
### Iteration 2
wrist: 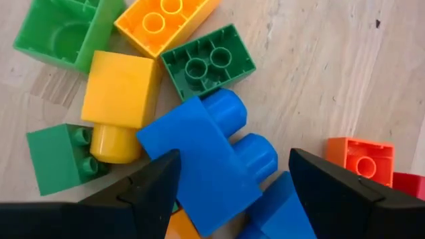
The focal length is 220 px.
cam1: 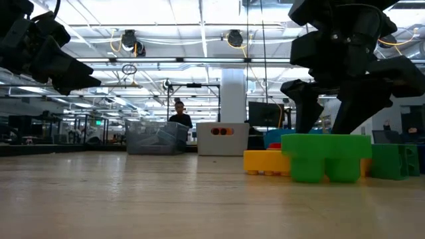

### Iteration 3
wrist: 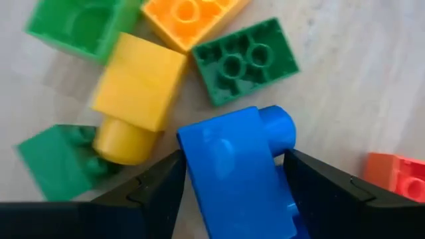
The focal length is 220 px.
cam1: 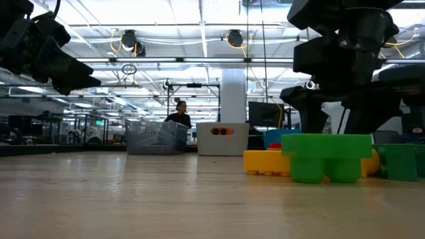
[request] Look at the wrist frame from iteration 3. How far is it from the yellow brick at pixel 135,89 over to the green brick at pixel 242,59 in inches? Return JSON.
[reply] {"estimate_in": 2.2}
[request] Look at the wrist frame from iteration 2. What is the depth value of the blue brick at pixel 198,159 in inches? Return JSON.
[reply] {"estimate_in": 4.5}
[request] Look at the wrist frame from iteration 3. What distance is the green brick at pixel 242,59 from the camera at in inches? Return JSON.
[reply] {"estimate_in": 4.4}
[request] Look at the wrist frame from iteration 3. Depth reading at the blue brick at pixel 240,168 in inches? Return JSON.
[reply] {"estimate_in": 3.8}
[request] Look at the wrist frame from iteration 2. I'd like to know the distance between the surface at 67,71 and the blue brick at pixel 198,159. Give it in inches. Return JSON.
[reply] {"estimate_in": 4.2}
